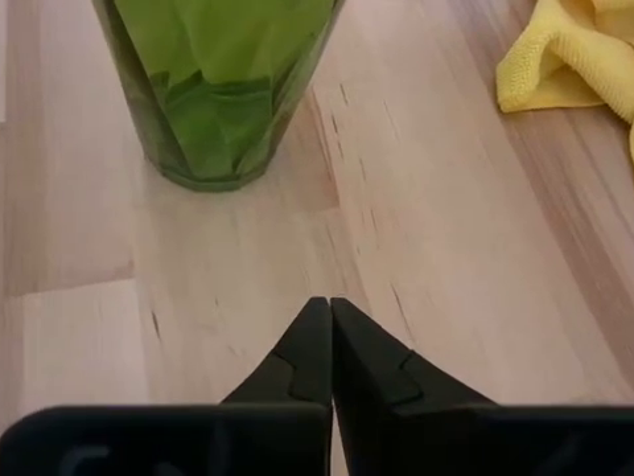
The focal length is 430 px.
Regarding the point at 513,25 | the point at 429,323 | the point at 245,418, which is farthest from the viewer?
the point at 513,25

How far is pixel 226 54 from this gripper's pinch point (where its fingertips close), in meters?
0.075

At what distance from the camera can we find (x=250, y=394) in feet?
0.197

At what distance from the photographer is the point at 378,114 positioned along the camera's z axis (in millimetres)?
230

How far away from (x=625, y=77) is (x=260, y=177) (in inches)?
8.69

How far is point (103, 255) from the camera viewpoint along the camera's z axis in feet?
0.542

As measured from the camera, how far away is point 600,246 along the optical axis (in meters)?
0.233

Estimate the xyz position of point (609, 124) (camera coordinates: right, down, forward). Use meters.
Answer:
(0.181, -0.070, 0.274)

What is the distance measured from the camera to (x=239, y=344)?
0.166m

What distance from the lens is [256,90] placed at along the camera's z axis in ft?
0.434

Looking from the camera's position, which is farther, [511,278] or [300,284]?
[511,278]

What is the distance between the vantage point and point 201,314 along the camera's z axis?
0.546 ft

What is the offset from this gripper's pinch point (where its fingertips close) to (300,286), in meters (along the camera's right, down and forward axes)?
(-0.012, 0.001, 0.072)

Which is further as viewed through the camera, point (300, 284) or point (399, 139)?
point (399, 139)

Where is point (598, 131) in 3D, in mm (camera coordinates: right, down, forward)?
(171, -65, 269)

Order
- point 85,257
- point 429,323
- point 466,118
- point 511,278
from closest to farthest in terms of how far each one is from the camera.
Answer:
point 85,257 → point 429,323 → point 511,278 → point 466,118

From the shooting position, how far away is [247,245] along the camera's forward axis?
0.182 meters

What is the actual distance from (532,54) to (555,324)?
0.465ft

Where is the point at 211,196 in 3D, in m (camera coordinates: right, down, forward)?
(-0.047, -0.018, 0.187)

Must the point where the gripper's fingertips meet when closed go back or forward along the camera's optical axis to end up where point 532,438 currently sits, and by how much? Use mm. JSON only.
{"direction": "back", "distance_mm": 72}

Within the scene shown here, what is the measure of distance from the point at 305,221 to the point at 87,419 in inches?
6.38

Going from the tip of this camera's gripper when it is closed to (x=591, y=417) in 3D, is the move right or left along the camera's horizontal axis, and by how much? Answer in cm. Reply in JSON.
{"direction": "right", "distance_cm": 1.9}

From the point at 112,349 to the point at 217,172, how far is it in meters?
0.079

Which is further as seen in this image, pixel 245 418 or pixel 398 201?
pixel 398 201

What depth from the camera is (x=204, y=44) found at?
0.110m

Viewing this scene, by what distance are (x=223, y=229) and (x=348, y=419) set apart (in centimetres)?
11.6

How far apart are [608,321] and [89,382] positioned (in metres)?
0.234
